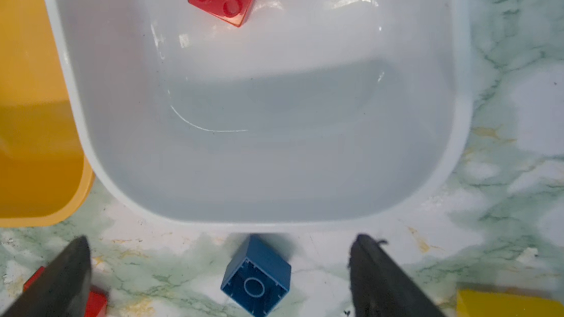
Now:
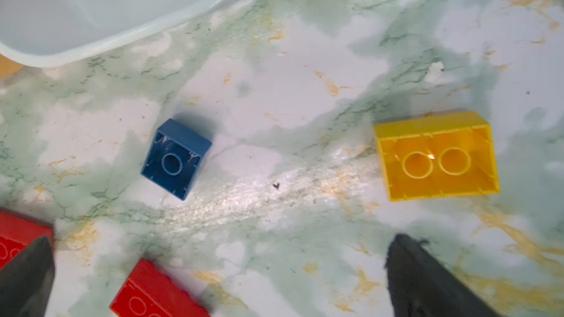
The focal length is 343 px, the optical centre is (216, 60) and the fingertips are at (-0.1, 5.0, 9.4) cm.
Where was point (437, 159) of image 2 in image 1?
out of view
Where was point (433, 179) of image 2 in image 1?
out of view
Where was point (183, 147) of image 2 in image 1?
[267, 276]
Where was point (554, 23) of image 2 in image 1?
out of view
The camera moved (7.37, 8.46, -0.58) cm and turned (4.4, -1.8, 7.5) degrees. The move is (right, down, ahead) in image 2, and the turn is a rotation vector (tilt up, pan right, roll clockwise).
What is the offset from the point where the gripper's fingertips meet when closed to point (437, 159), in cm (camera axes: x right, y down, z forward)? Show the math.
Match in image 1: out of view, so can't triangulate
Depth ≈ 16.4 cm
Right of the camera ≈ 10.5 cm
Down from the camera ≈ 4.4 cm
From the fingertips = (right, down, depth) − fingertips = (10.5, 4.4, 16.4) − (-0.1, 5.0, 9.4) = (10.6, -0.6, 7.0) cm
Between the fingers? no
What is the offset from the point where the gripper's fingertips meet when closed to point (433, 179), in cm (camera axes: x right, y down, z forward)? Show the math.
Match in image 1: out of view, so can't triangulate
Depth ≈ 16.6 cm
Right of the camera ≈ 10.5 cm
Down from the camera ≈ 5.4 cm
From the fingertips = (right, down, depth) − fingertips = (10.5, 5.4, 16.6) − (-0.1, 5.0, 9.4) = (10.6, 0.4, 7.2) cm
Between the fingers? no
